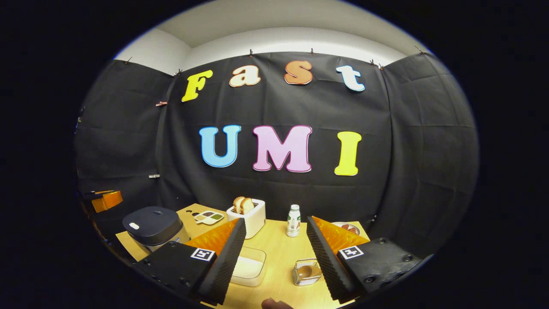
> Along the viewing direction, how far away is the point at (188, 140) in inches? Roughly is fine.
34in
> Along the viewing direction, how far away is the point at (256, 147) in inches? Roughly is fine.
34in
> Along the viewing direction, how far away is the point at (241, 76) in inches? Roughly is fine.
34in
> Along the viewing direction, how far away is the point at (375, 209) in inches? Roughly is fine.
29in
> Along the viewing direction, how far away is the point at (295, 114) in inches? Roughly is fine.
32in
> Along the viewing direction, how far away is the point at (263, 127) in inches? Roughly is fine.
33in
